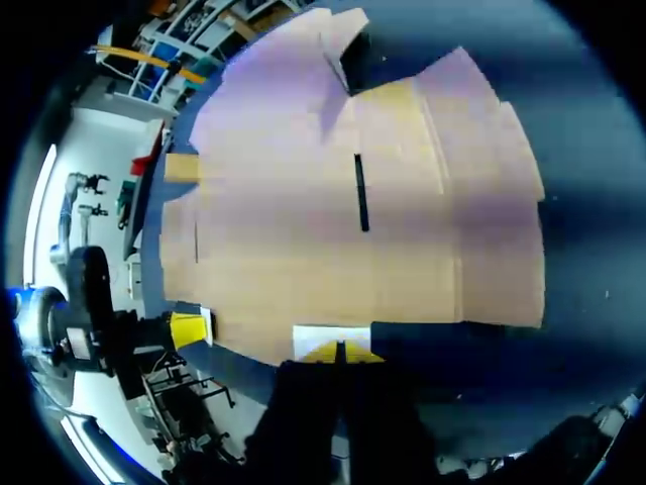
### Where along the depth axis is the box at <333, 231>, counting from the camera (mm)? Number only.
116

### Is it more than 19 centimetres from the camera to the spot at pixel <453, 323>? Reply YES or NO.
NO.

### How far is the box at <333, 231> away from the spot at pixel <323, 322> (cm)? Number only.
5.1

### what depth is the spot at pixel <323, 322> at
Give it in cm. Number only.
11.5

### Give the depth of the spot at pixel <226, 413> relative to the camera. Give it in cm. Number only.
154.3

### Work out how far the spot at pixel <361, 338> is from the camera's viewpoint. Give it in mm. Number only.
104

